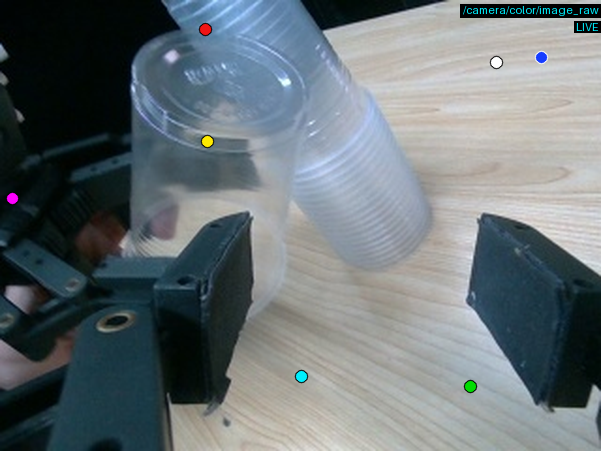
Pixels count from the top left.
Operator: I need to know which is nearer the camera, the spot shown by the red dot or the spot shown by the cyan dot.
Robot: the spot shown by the red dot
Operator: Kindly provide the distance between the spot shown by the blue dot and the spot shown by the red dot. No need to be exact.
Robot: approx. 27 cm
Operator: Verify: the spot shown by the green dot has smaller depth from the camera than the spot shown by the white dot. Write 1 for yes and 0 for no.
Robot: 1
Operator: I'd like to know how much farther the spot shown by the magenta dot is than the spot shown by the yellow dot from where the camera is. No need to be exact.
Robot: approx. 7 cm
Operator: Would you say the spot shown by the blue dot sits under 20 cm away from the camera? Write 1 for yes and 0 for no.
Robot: 0
